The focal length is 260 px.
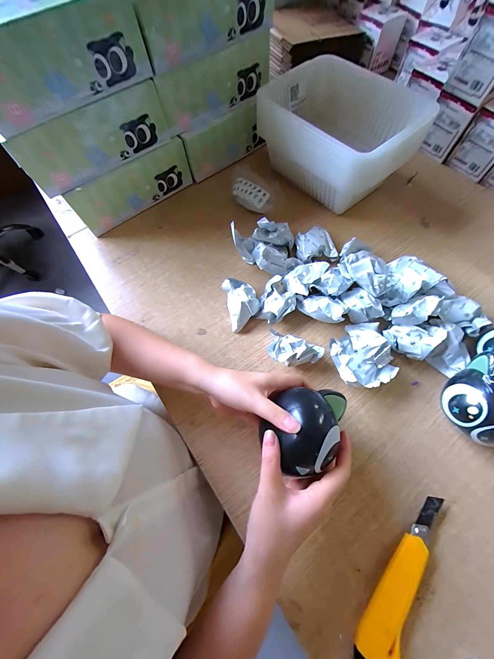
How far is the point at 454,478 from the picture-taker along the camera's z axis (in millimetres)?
343

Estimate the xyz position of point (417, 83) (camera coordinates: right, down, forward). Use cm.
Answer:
(36.1, -52.1, 53.0)

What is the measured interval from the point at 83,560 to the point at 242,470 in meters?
0.202

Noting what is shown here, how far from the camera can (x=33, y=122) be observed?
0.377 m

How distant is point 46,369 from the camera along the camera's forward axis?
0.253 meters

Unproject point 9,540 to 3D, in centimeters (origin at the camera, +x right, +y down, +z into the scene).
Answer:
(-14.1, 12.5, 16.1)

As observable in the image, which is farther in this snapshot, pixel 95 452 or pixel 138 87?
pixel 138 87

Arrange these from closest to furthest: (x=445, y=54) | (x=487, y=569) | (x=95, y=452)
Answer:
(x=95, y=452), (x=487, y=569), (x=445, y=54)

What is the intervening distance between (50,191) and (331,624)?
2.379 feet

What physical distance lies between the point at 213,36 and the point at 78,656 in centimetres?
71.8

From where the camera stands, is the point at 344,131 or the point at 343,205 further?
the point at 344,131

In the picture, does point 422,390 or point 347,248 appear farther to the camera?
point 347,248

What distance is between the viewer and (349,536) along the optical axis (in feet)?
1.064

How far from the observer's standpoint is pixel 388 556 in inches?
12.32

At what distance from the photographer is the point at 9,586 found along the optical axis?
155mm

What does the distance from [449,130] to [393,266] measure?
0.352 metres

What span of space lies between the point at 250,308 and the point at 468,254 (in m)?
0.421

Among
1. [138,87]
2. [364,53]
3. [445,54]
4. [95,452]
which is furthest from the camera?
[364,53]

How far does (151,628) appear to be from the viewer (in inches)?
7.84

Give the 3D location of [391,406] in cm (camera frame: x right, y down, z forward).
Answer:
(21.0, 10.9, 38.1)

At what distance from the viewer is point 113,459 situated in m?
0.223

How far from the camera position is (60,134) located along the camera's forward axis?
400 millimetres

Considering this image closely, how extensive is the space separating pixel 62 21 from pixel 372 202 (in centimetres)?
55.8
